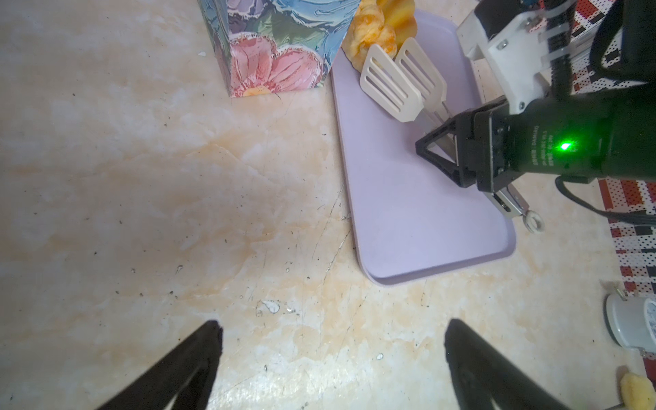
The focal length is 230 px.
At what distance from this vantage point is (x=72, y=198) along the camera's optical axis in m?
0.177

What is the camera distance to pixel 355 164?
27.8 centimetres

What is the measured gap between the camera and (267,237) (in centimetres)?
22.5

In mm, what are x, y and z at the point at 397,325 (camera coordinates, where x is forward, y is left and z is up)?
(257, -72, -128)

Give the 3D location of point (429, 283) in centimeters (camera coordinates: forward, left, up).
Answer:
(28.5, -11.9, -9.3)

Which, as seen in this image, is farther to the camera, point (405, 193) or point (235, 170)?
point (405, 193)

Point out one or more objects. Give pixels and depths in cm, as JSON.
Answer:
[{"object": "floral paper bag", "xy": [277, 46], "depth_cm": 20.3}]

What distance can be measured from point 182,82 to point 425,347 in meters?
0.368

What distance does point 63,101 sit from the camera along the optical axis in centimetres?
18.8

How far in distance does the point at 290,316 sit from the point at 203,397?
0.441 ft

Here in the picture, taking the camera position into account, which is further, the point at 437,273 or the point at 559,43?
the point at 437,273

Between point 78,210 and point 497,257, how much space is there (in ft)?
1.513

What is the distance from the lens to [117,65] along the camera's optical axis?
20.8cm

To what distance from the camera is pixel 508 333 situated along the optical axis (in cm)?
31.6

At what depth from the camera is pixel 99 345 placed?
16.6 centimetres

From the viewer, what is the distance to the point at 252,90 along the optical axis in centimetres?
24.2

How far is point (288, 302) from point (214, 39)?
247 millimetres

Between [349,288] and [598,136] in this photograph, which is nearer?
[598,136]
